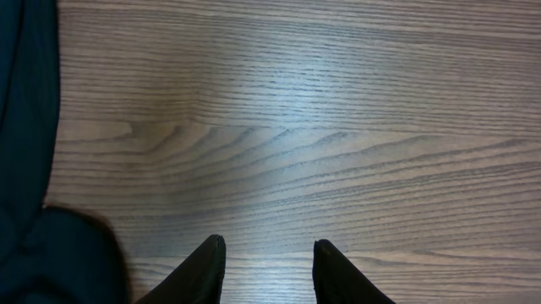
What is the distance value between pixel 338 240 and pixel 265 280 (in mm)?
81

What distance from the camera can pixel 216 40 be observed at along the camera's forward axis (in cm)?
22.4

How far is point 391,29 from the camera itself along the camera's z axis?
238 mm

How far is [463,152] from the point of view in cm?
26.6

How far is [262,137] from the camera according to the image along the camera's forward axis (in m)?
0.24

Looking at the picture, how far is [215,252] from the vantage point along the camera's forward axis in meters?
0.08

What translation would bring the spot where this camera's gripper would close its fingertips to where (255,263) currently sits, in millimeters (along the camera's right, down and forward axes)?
(-14, 72, 167)

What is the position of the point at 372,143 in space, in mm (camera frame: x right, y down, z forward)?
(93, -9, 254)

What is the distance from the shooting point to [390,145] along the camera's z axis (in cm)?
25.7

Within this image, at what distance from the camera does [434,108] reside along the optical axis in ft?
0.84

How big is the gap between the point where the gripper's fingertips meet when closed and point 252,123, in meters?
0.16

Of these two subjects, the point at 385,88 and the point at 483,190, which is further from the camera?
the point at 483,190

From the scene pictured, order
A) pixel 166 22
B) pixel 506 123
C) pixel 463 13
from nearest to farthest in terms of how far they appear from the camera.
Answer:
pixel 166 22, pixel 463 13, pixel 506 123

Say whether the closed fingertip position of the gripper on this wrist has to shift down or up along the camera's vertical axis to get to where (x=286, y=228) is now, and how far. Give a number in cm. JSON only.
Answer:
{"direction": "down", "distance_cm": 3.8}

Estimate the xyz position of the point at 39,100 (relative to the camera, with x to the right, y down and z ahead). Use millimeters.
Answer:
(-179, -41, 210)

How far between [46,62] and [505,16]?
15.37 inches

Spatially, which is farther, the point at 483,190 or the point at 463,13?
the point at 483,190

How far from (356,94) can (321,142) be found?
0.173 ft

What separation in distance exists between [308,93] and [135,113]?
0.480 ft

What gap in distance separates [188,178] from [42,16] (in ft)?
0.53

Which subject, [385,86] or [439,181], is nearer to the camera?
[385,86]

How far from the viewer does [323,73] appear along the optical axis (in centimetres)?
23.8

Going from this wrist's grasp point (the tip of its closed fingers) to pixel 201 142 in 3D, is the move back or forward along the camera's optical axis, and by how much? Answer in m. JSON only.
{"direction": "forward", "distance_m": 0.142}

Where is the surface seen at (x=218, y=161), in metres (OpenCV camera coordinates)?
(-0.046, 0.008, 0.241)

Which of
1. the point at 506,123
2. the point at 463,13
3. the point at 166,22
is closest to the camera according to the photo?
the point at 166,22

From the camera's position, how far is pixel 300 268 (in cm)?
26.8

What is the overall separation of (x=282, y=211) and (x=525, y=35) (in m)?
0.28
